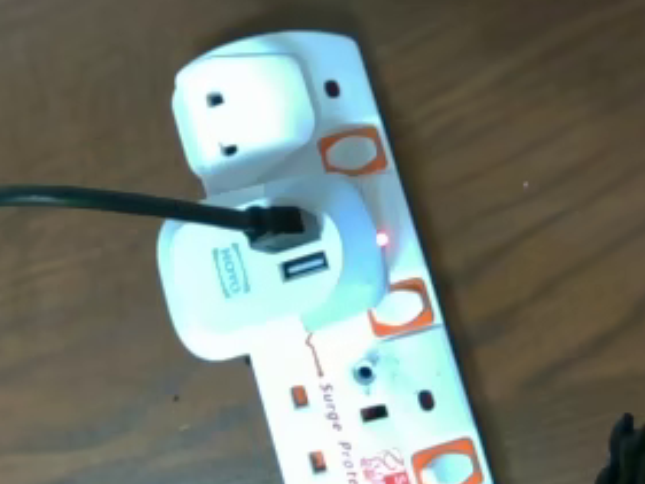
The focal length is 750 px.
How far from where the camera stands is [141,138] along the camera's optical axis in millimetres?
297

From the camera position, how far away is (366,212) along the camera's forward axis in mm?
231

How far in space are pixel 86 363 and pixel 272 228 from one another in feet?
0.402

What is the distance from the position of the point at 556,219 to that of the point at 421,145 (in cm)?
5.5

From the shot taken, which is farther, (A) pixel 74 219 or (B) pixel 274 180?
(A) pixel 74 219

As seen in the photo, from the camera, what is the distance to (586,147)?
284 millimetres

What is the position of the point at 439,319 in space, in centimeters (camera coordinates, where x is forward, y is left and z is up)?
(26.3, -3.9, -2.7)

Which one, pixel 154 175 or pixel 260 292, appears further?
pixel 154 175

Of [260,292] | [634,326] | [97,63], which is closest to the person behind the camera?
[260,292]

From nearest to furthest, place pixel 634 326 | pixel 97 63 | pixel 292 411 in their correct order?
pixel 292 411
pixel 634 326
pixel 97 63

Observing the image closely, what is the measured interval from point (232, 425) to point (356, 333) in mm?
68

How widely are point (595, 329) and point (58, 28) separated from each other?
0.241 m

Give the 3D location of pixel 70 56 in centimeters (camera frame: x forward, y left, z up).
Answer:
(30.3, 10.7, 7.9)

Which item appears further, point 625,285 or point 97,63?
point 97,63

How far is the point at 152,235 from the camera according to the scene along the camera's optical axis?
11.57 inches

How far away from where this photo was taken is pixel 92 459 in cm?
28.8

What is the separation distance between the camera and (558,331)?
279 millimetres

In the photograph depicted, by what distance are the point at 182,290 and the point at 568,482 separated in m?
0.153

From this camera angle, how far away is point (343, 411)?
0.834 feet

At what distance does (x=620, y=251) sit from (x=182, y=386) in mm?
167

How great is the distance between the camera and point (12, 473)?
290 millimetres

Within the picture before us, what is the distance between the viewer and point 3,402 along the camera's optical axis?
293 mm

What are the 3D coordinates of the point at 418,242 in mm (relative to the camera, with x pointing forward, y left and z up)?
(266, -32, 0)
